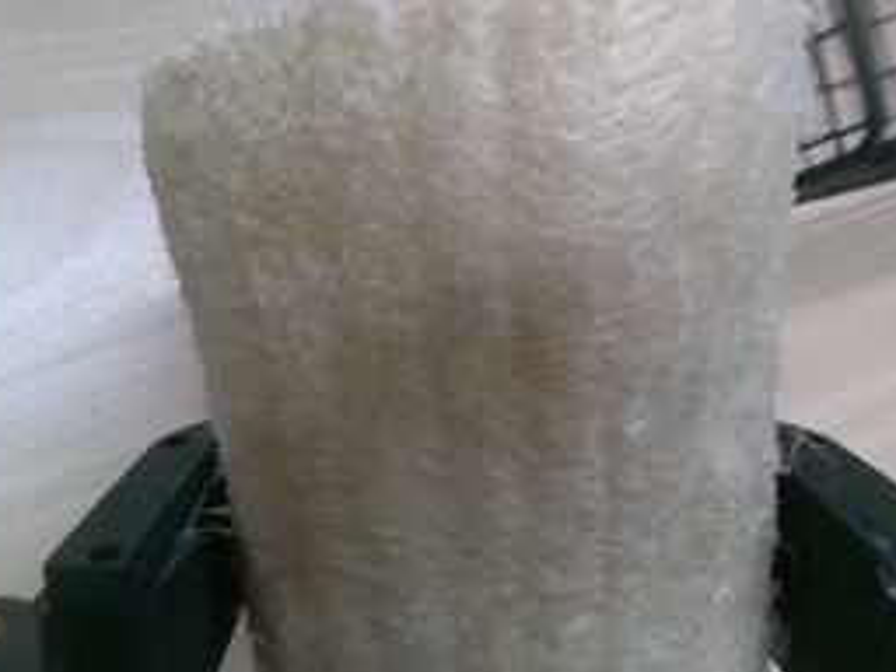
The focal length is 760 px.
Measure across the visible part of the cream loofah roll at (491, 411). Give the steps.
True size: about 4.4 cm
Edges: (211, 411), (771, 411)
Apparent size = 771 - 211 = 560 px
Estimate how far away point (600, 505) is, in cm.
5.4
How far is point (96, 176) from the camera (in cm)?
14.6
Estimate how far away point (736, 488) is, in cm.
5.8
